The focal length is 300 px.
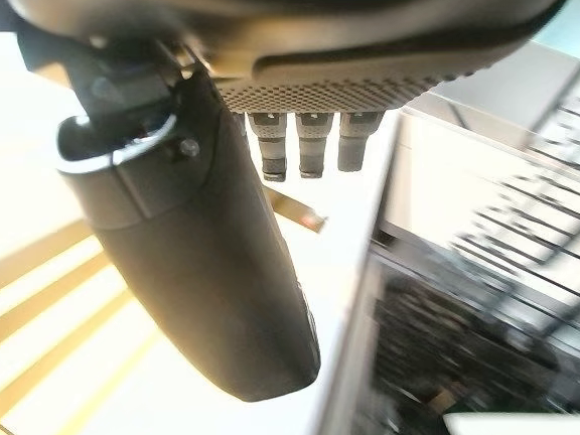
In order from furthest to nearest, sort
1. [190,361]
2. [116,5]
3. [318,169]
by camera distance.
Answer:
[318,169]
[190,361]
[116,5]

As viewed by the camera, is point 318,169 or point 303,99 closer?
point 303,99

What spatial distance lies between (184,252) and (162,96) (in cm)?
2.7

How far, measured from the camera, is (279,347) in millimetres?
78

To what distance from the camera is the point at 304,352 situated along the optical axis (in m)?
0.083

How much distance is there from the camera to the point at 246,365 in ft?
0.255

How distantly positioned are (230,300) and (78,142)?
0.134 ft

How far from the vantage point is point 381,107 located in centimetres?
7.8

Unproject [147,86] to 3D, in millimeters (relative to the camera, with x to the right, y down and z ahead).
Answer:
(-22, -20, 48)

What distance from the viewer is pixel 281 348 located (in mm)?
79

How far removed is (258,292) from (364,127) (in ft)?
0.301

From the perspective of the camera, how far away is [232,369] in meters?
0.077

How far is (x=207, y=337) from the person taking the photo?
0.232 feet

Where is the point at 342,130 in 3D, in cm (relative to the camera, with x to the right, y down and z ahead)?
(2.4, -3.9, 13.9)

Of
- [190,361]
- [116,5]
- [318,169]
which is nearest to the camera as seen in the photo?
[116,5]

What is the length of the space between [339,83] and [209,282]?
5.0 centimetres

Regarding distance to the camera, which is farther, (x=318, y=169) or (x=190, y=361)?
(x=318, y=169)

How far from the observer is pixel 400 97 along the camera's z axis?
7.2 centimetres

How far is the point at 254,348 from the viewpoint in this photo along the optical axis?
7.6 cm

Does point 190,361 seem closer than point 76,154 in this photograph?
No

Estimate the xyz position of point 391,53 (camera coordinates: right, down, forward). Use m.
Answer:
(0.017, -0.028, 0.054)
